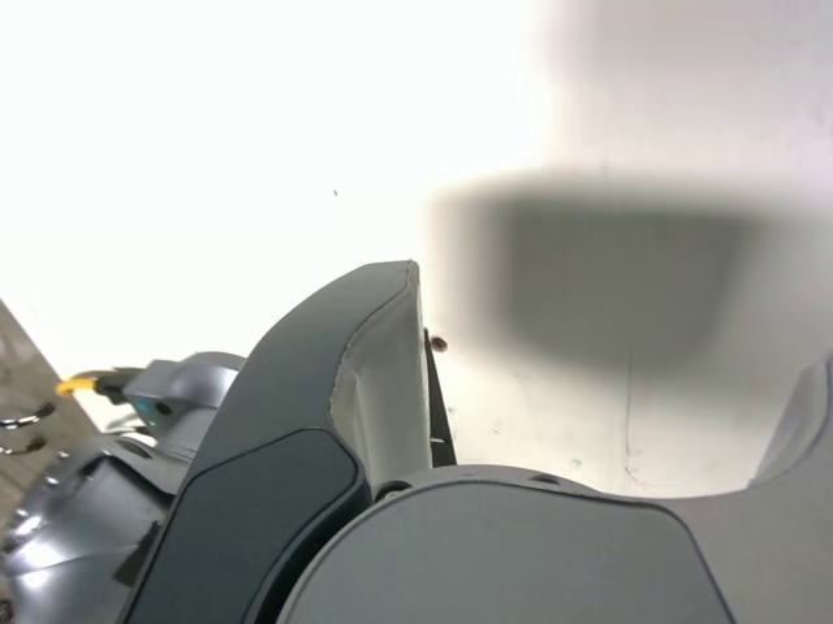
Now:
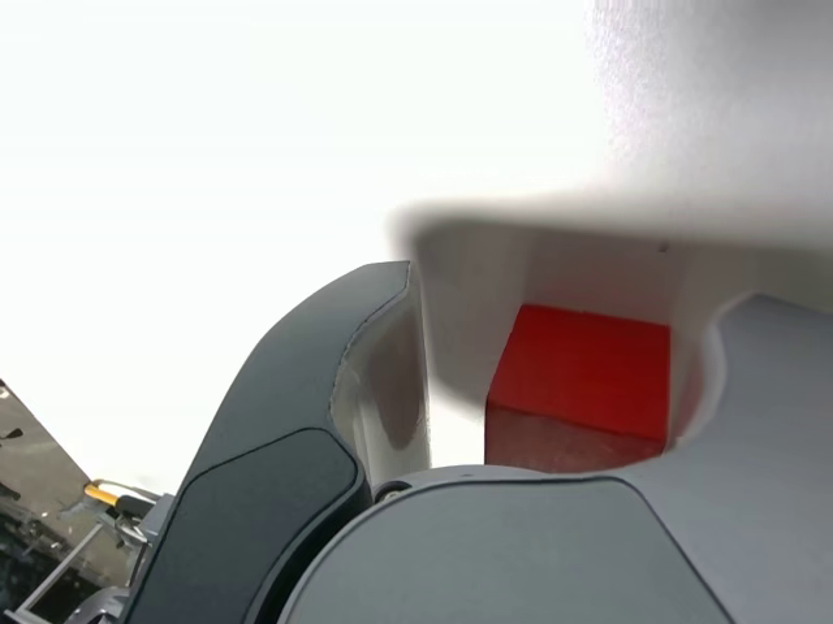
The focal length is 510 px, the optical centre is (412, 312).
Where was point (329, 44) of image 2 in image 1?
out of view
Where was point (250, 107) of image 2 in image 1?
out of view
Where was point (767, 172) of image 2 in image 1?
out of view
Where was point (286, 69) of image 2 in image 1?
out of view
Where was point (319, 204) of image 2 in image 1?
out of view
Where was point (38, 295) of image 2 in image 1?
out of view
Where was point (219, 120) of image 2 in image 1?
out of view
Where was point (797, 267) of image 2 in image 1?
out of view
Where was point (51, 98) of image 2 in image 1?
out of view
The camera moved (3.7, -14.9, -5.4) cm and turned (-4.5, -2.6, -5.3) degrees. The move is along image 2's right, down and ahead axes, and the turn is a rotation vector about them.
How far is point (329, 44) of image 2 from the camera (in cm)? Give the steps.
In image 1: out of view, so can't triangulate
Estimated depth ≈ 12.2 cm
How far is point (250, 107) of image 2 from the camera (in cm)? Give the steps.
In image 1: out of view, so can't triangulate
Estimated depth ≈ 14.2 cm
